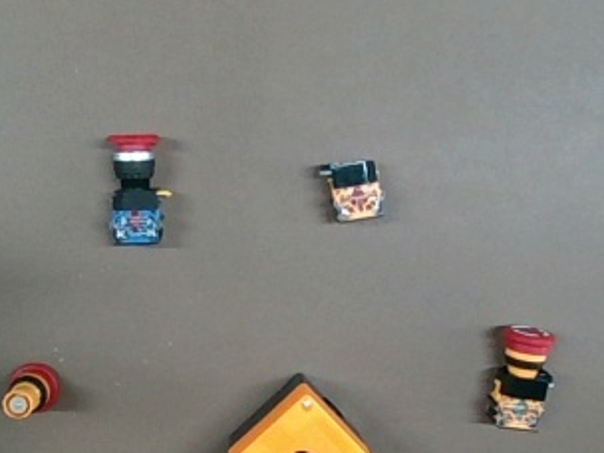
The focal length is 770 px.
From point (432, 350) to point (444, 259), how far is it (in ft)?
0.23

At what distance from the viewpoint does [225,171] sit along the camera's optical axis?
1.869 feet

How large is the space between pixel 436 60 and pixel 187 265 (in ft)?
0.77

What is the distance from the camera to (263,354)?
581mm

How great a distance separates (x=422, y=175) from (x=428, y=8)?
0.12m

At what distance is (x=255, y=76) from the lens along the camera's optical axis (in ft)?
1.86

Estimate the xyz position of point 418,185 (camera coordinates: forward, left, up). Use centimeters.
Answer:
(58.2, -8.6, 2.9)

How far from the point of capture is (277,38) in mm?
567

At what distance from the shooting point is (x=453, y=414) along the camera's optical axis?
0.60 metres

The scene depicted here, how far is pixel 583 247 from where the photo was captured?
1.954 feet

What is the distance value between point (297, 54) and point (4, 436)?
36.1 centimetres

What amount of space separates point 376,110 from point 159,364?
24.9cm

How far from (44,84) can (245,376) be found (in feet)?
0.86

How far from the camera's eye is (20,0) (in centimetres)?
55.0

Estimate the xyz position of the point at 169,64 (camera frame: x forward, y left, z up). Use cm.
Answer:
(56.1, 9.6, 11.6)

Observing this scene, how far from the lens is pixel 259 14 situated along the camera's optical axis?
0.56 m

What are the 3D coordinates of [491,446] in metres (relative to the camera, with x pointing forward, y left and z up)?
(0.600, -0.148, -0.172)

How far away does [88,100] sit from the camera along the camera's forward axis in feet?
1.83
